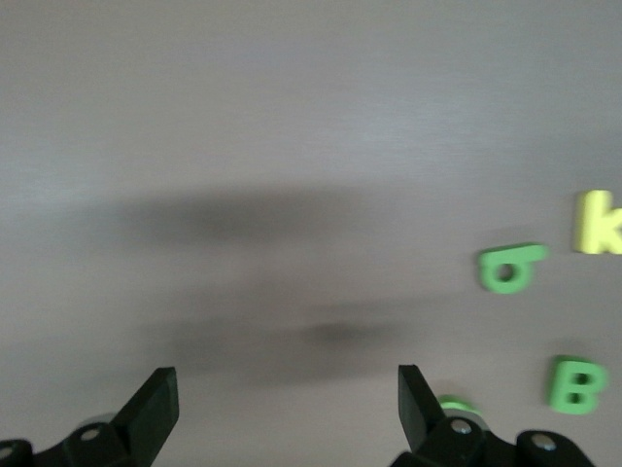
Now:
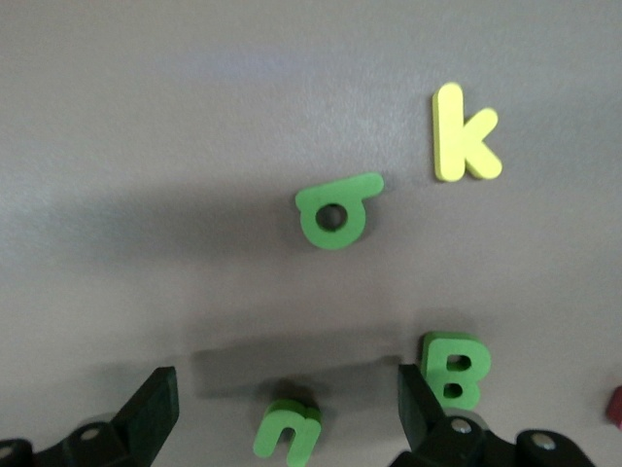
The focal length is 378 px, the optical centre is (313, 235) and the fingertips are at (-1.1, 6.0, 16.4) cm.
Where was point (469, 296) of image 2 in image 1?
[596, 333]
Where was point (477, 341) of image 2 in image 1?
[599, 365]
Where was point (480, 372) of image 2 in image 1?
[599, 387]
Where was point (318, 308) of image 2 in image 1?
[483, 332]
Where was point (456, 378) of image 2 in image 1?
[578, 390]
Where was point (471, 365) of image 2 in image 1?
[592, 381]
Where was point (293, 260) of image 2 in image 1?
[471, 297]
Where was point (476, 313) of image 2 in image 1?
[600, 346]
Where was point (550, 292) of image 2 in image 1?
out of view
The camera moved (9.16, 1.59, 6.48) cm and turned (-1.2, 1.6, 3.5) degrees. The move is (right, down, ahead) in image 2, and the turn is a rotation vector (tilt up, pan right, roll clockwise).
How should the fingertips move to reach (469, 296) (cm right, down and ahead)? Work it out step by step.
Same point in image 1: (596, 333)
Lens distortion: small
Corrected for the turn = (596, 333) rotated by (1.2, -1.6, -3.5) degrees = (584, 306)
Parallax in x = 584 − 469 = 115 px
Pixels from centre = 584 − 313 = 271 px
Depth = (focal length × move right − pixels from centre × move ahead) ÷ parallax = (378 × 9.16 − 271 × 6.48) ÷ 115 = (3462.48 − 1756.08) ÷ 115 = 1706.4 ÷ 115 = 14.8 cm
Right of the camera = (x − centre x) × depth ÷ focal length = (469 − 313) × 14.8 ÷ 378 = 6.1 cm
Down from the camera = (y − centre y) × depth ÷ focal length = (296 − 235) × 14.8 ÷ 378 = 2.4 cm
Offset = (right, down, depth) − fingertips = (6.1, 2.4, 14.8) − (-1.1, 6.0, 16.4) = (7.2, -3.6, -1.6) cm
Would closing now pinch that exact spot? no
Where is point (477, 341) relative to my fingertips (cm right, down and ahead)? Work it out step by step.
Same point in image 1: (599, 365)
Lens distortion: small
Corrected for the turn = (599, 365) rotated by (1.2, -1.6, -3.5) degrees = (588, 337)
Parallax in x = 588 − 477 = 111 px
Pixels from centre = 588 − 313 = 275 px
Depth = (focal length × move right − pixels from centre × move ahead) ÷ parallax = (378 × 9.16 − 275 × 6.48) ÷ 111 = (3462.48 − 1782) ÷ 111 = 1680.48 ÷ 111 = 15.1 cm
Right of the camera = (x − centre x) × depth ÷ focal length = (477 − 313) × 15.1 ÷ 378 = 6.6 cm
Down from the camera = (y − centre y) × depth ÷ focal length = (341 − 235) × 15.1 ÷ 378 = 4.2 cm
Offset = (right, down, depth) − fingertips = (6.6, 4.2, 15.1) − (-1.1, 6.0, 16.4) = (7.7, -1.8, -1.3) cm
Would closing now pinch that exact spot? no
